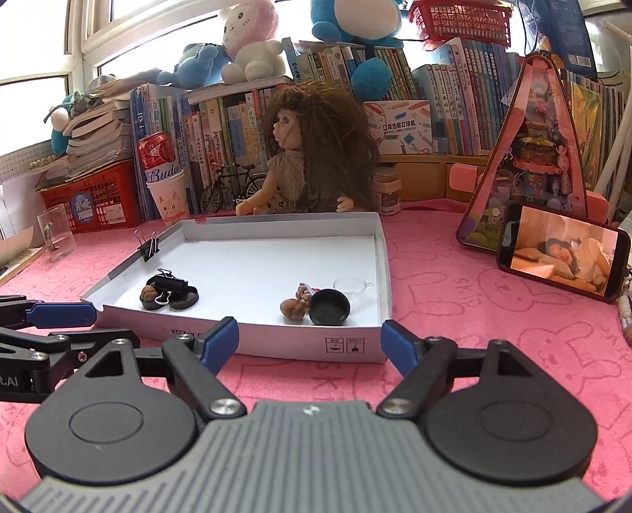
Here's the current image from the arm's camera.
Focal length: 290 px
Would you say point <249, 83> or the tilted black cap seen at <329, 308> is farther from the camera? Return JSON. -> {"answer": "point <249, 83>"}
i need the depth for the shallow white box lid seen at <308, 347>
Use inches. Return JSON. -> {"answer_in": 7.9}
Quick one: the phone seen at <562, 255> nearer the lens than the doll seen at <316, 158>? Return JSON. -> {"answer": true}
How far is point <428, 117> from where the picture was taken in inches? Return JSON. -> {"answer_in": 17.8}
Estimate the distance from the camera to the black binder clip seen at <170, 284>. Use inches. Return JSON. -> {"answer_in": 11.1}
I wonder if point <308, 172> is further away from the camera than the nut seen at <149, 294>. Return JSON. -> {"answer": true}
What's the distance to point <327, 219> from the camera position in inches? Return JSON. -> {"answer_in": 15.7}
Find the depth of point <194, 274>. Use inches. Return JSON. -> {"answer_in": 13.5}
